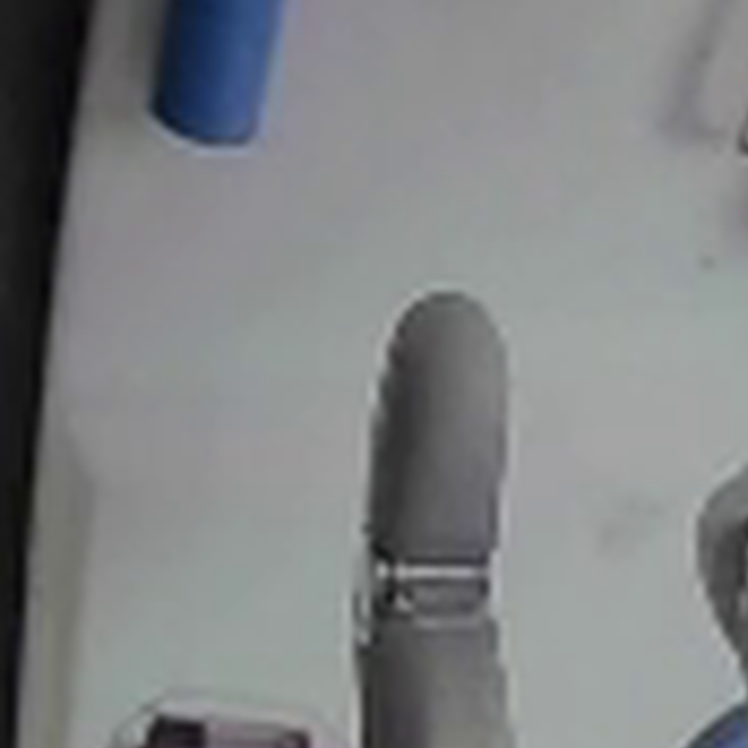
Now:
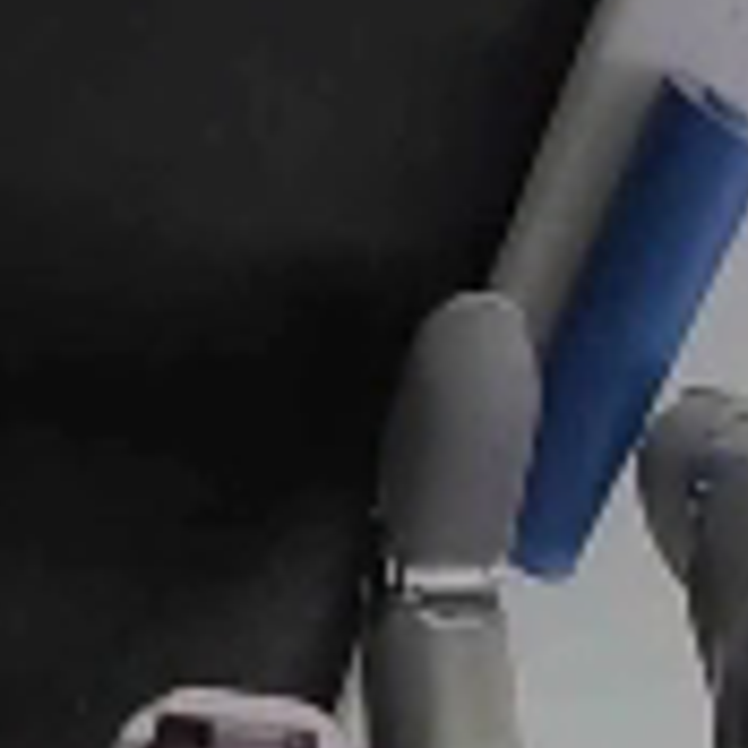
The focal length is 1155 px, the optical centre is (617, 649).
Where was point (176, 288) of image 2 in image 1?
out of view
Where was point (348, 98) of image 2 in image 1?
out of view
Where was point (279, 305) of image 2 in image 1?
out of view
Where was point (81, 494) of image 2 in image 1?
out of view
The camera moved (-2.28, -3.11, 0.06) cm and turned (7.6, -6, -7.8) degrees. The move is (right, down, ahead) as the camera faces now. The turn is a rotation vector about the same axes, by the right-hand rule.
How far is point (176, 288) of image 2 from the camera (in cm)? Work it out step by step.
In image 1: out of view, so can't triangulate
Depth ≈ 11.7 cm
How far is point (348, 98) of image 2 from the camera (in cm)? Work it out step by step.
In image 1: out of view, so can't triangulate
Depth ≈ 11.4 cm
